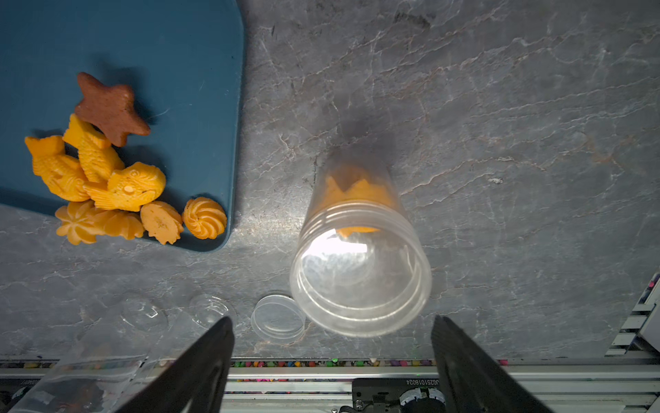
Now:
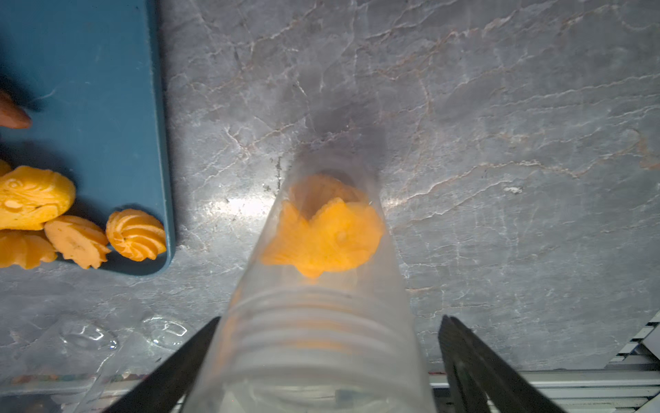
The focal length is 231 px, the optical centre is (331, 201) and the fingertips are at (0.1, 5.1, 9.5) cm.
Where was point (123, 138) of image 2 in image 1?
[207, 142]
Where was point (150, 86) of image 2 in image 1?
[236, 104]
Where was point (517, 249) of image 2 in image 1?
[505, 232]
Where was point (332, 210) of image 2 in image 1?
[359, 185]
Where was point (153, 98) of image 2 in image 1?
[237, 112]
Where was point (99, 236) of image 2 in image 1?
[178, 217]
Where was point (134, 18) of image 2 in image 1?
[230, 63]
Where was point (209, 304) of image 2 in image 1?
[250, 284]
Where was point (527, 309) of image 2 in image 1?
[522, 291]
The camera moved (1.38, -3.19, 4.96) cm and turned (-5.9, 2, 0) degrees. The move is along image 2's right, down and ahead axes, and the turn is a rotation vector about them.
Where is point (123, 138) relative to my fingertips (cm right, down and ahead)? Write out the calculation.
Match in image 1: (207, 142)
Lens distortion: small
With the camera's turn undone = (207, 142) rotated by (5.9, -2, 0) degrees = (192, 114)
Disparity in x = 192 - 123 = 69 px
Pixels from centre = 192 - 331 = -139 px
Depth = (focal length * move right - pixels from centre * move ahead) / disparity = (231 * 1.38 - (-139) * 4.96) / 69 = (318.78 - (-689.44)) / 69 = 1008.22 / 69 = 14.6 cm
Right of the camera ~ -13.2 cm
Down from the camera ~ -3.7 cm
Offset = (right, down, depth) - fingertips = (-13.2, -3.7, 14.6) - (0.1, 5.1, 9.5) = (-13.3, -8.8, 5.1) cm
Would closing now pinch that exact spot? no
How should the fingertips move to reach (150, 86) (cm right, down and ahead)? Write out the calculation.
Match in image 1: (236, 104)
Lens distortion: small
With the camera's turn undone = (236, 104) rotated by (5.9, -2, 0) degrees = (221, 73)
Disparity in x = 221 - 150 = 71 px
Pixels from centre = 221 - 331 = -110 px
Depth = (focal length * move right - pixels from centre * move ahead) / disparity = (231 * 1.38 - (-110) * 4.96) / 71 = (318.78 - (-545.6)) / 71 = 864.38 / 71 = 12.2 cm
Right of the camera ~ -9.6 cm
Down from the camera ~ -5.6 cm
Offset = (right, down, depth) - fingertips = (-9.6, -5.6, 12.2) - (0.1, 5.1, 9.5) = (-9.7, -10.7, 2.7) cm
Would closing now pinch that exact spot? no
